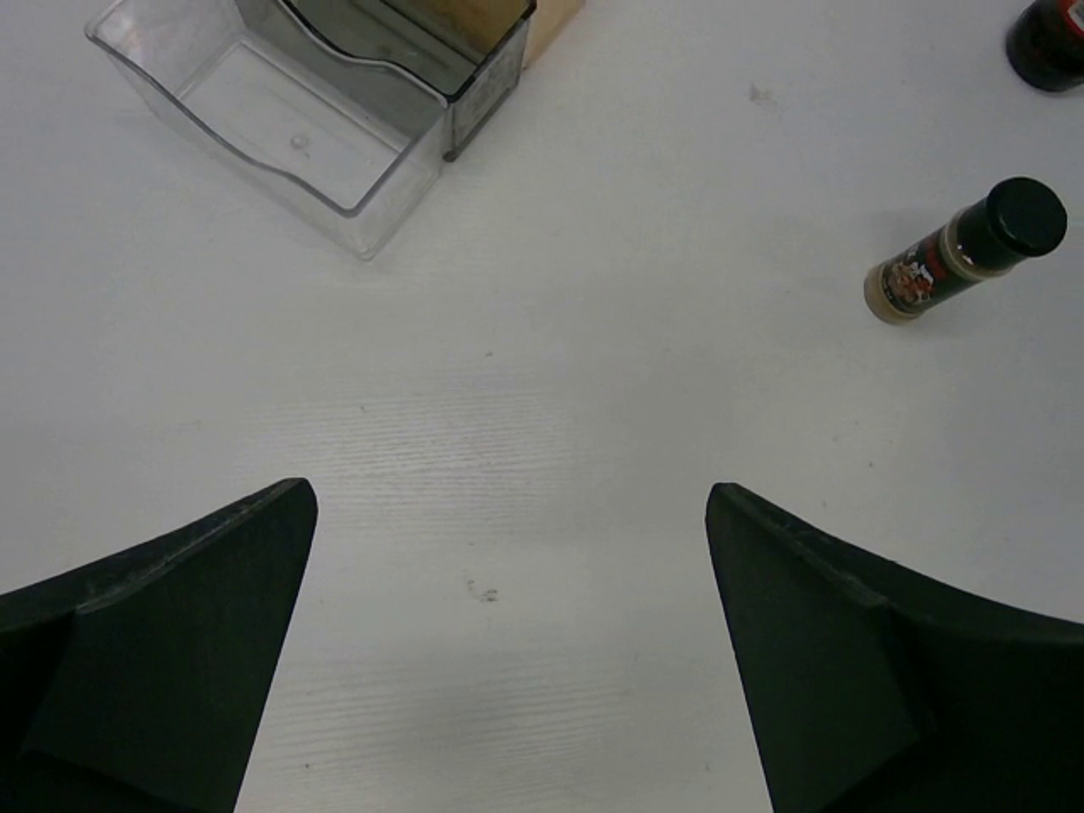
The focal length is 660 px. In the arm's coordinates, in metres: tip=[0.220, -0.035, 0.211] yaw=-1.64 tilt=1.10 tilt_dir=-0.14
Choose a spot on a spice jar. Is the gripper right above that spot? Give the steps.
Spice jar: pixel (966, 249)
Spot straight below the gripper: (470, 532)
Offset right in the image ≈ 0.240 m
Offset up in the image ≈ 0.137 m
Image right, in the arm's axes = (cos(yaw), sin(yaw)) = (cos(-1.64), sin(-1.64)) = (-0.069, -0.998)
Image up, in the arm's axes = (-sin(yaw), cos(yaw)) = (0.998, -0.069)
Move = offset right × image right + offset up × image up = 0.240 × (-0.069, -0.998) + 0.137 × (0.998, -0.069) = (0.120, -0.249) m
New position = tip + move = (0.220, -0.035) + (0.120, -0.249) = (0.340, -0.284) m
Distance to move = √(0.120² + (-0.249)²) = 0.276 m
Lined up (within 0.02 m)? 0.276 ≥ 0.02, so no
